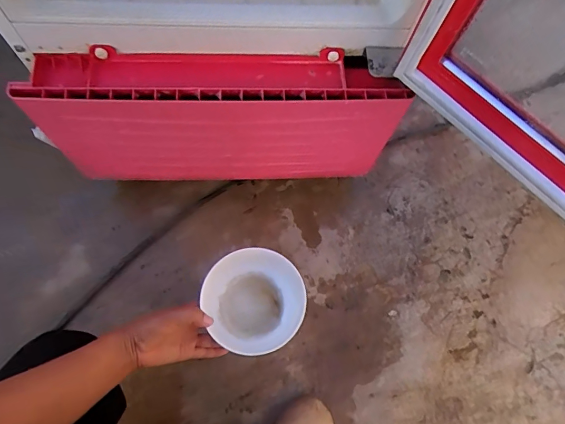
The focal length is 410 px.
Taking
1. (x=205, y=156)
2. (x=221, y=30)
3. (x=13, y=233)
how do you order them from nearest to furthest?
(x=221, y=30)
(x=205, y=156)
(x=13, y=233)

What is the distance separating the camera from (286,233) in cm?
80.7

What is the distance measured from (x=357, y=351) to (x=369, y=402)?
0.09 meters

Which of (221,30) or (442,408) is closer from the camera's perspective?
(221,30)

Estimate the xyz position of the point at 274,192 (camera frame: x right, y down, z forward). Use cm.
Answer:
(-1.7, -4.0, 84.6)

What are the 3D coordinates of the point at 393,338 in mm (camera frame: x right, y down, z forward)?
(208, 237, 765)

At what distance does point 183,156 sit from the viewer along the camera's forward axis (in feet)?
2.21

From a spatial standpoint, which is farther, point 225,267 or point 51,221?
point 51,221

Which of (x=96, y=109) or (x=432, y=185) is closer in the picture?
(x=96, y=109)

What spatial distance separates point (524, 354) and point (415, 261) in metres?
0.26

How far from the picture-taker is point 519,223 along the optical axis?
0.86 meters

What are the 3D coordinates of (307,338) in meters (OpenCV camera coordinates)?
(0.045, 0.232, 0.754)

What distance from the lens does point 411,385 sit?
29.10 inches

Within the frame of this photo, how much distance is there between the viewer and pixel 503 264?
82.7 centimetres

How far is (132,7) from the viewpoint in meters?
0.50

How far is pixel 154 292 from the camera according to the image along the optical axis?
76.8 cm

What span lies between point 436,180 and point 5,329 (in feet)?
2.83

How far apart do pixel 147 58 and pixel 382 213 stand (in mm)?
535

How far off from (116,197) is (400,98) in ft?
1.87

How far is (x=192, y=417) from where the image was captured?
68.7 cm

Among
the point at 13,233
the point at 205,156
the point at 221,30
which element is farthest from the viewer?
the point at 13,233

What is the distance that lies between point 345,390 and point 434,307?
0.23 metres

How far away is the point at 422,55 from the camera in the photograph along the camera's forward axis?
1.574 ft
